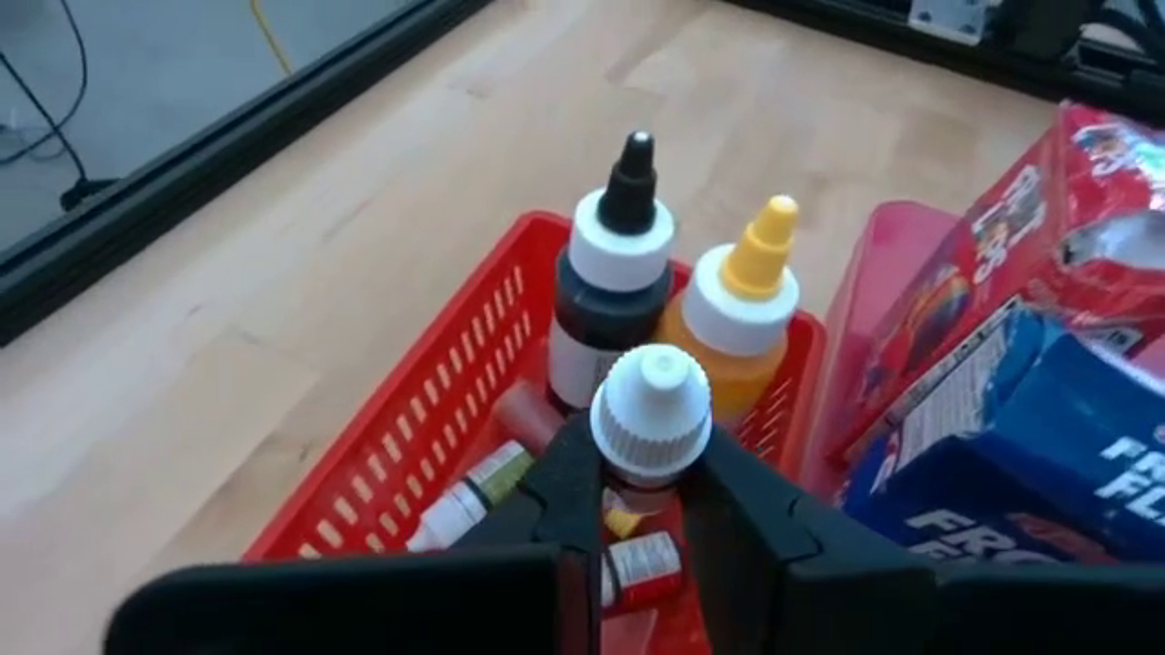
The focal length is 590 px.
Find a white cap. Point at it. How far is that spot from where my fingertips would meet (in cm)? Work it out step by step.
Where the fingertips would meet: pixel (642, 436), depth ≈ 11.0 cm
White cap: pixel (652, 404), depth ≈ 8.2 cm
Forward = object depth - fingertip depth = 8.2 - 11.0 = -2.8 cm
Right of the fingertips ≈ -0.1 cm
Down from the fingertips ≈ -0.9 cm
Total distance = √(forward² + right² + down²) = √((-2.8)² + (-0.1)² + (-0.9)²) = 2.9 cm
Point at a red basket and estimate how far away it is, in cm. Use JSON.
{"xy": [410, 426], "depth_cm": 17.8}
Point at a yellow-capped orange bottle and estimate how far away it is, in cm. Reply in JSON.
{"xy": [738, 301], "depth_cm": 14.3}
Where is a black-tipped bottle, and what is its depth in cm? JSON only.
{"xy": [616, 273], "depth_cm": 15.6}
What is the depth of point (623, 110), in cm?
35.6
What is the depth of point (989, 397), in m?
0.10
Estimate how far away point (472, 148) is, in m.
0.32
